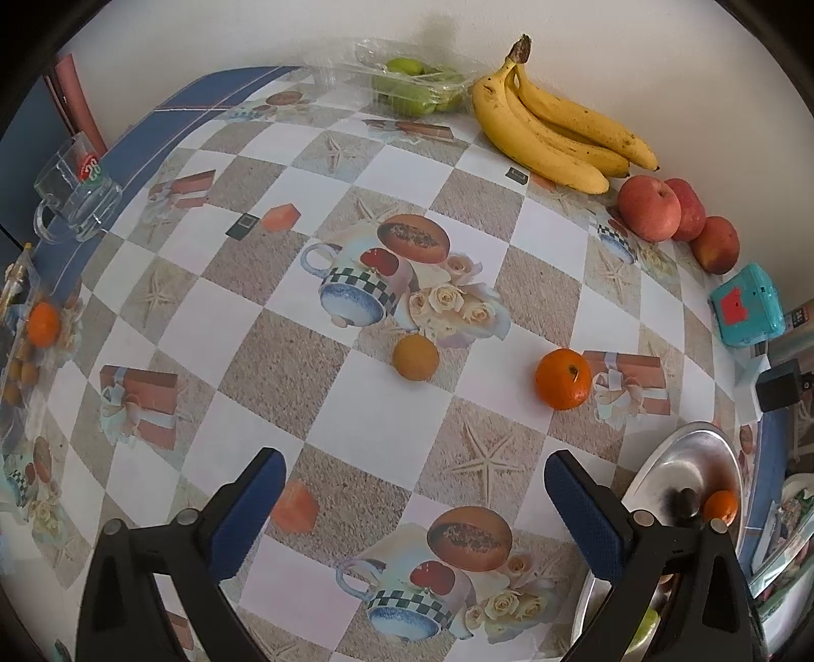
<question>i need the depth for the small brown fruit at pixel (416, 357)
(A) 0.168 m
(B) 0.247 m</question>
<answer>(A) 0.168 m</answer>
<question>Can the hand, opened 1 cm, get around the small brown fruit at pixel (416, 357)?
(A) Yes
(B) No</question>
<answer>(B) No</answer>
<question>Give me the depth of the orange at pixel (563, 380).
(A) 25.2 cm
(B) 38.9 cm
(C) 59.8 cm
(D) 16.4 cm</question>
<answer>(D) 16.4 cm</answer>
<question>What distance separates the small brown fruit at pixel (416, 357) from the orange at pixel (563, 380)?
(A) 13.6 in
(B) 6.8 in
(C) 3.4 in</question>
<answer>(C) 3.4 in</answer>
